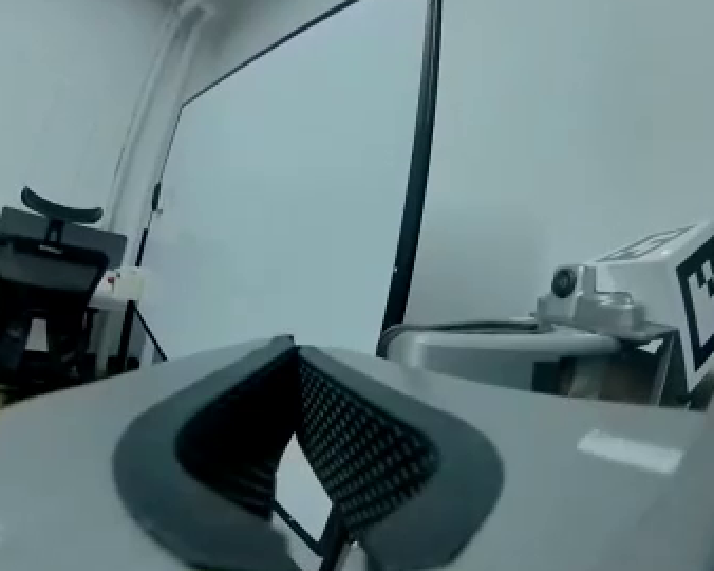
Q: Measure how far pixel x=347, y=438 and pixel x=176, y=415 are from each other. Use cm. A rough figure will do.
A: Around 5 centimeters
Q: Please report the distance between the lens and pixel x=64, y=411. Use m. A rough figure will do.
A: Around 0.06 meters
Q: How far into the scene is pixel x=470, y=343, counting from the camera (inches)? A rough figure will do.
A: Around 6 inches
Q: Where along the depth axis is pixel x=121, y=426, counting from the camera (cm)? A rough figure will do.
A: Around 6 centimeters
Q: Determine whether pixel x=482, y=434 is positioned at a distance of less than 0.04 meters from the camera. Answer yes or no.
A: No
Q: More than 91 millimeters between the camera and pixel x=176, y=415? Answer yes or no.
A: No
